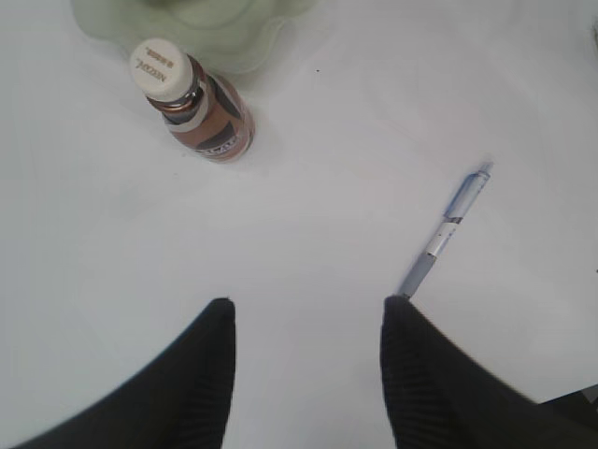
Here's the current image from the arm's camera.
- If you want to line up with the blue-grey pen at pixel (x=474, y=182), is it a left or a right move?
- right
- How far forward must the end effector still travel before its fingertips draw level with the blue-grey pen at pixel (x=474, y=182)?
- about 0.274 m
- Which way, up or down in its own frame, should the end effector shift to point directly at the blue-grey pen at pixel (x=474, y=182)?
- down
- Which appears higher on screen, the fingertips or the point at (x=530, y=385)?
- the fingertips
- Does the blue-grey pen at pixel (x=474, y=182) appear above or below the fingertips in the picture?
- above
